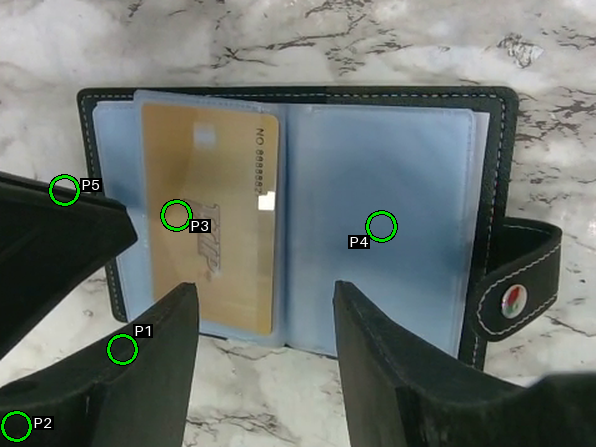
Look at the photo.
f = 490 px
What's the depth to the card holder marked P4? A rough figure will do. 0.16 m
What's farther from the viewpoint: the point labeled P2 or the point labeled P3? The point labeled P3
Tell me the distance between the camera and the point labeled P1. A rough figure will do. 0.09 m
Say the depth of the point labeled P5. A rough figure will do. 0.16 m
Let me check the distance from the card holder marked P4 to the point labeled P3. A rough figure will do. 0.08 m
